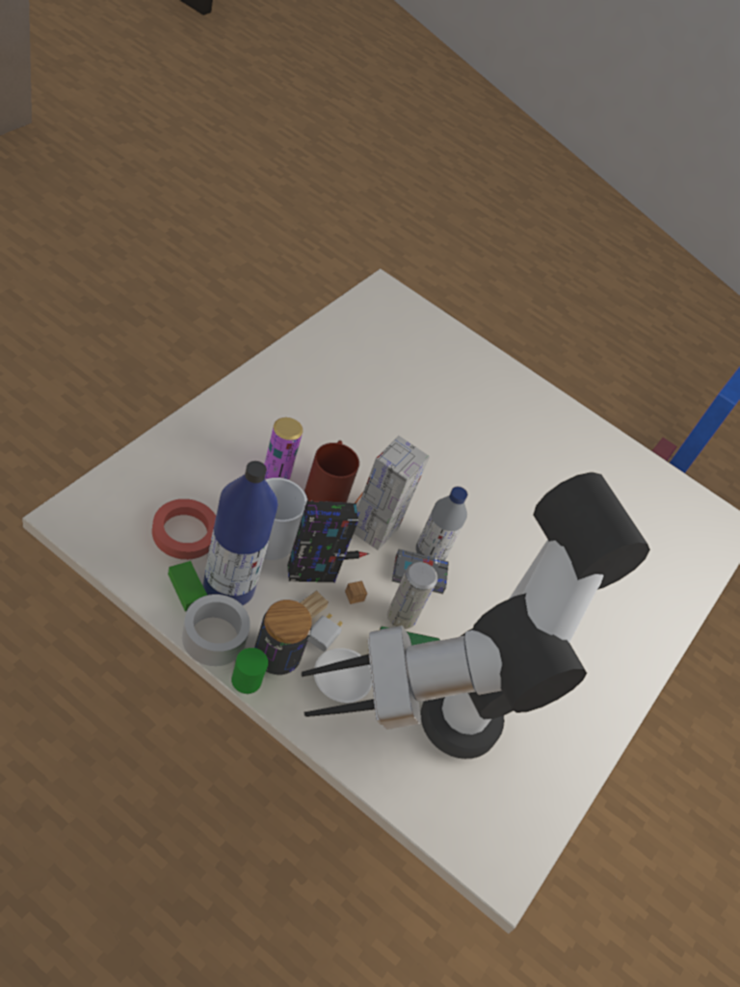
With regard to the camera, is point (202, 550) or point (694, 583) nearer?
point (202, 550)

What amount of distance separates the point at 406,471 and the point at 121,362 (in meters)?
1.60

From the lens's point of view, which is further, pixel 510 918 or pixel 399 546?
pixel 399 546

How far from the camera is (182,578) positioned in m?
1.66

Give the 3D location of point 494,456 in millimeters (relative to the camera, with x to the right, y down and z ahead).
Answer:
(251, -75, 2030)

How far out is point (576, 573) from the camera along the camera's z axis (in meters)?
1.20

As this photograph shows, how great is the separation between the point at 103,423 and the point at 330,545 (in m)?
1.41

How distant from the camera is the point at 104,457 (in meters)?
2.78

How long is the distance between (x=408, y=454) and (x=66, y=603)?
1.17m

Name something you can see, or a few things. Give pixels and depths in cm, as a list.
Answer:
- mug (335, 465): 184.8 cm
- bowl (345, 680): 163.0 cm

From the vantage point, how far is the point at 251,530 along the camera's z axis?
1.50m

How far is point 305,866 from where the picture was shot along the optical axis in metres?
2.21

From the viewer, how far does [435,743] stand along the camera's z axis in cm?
159.0

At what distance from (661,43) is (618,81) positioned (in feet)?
0.81

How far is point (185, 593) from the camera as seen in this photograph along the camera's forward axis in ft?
5.38

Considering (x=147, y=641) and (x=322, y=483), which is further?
(x=147, y=641)

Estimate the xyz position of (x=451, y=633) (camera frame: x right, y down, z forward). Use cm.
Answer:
(14.0, 24.1, 173.9)

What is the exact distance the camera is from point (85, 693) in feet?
7.69
